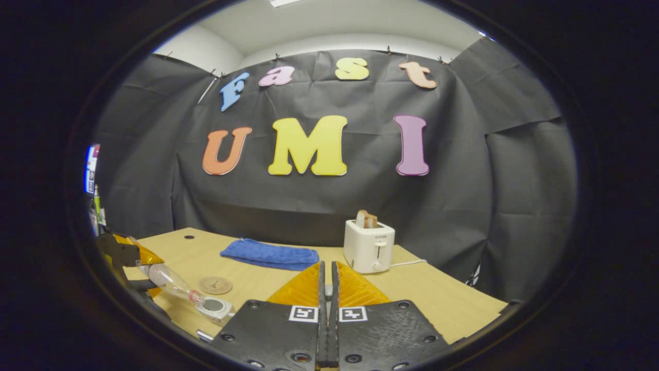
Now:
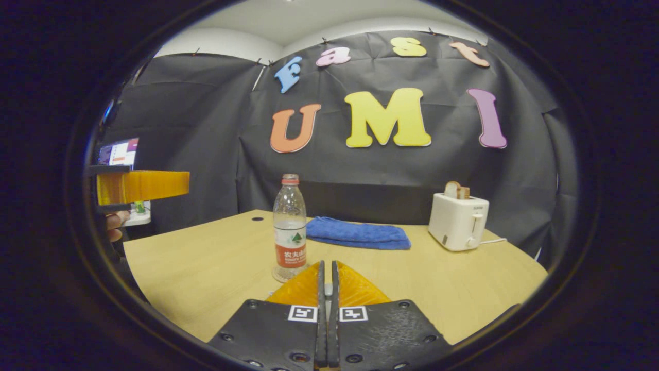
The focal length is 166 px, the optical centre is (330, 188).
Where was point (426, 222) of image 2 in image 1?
[342, 245]
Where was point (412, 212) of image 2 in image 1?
[330, 235]
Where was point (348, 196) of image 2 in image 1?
[267, 219]
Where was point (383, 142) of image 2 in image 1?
[301, 171]
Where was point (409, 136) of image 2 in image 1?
[326, 165]
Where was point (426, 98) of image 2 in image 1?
[350, 126]
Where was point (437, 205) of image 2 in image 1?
[348, 232]
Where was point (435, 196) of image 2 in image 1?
[347, 223]
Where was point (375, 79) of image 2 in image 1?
[305, 104]
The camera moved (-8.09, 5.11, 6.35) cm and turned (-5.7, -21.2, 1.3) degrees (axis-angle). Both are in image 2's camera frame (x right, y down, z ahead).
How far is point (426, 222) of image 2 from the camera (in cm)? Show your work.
Same point in image 1: (342, 245)
Lens distortion: too large to triangulate
Depth by eye ≈ 57.9 cm
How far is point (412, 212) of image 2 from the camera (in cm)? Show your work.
Same point in image 1: (330, 235)
Lens distortion: too large to triangulate
Depth by eye ≈ 59.4 cm
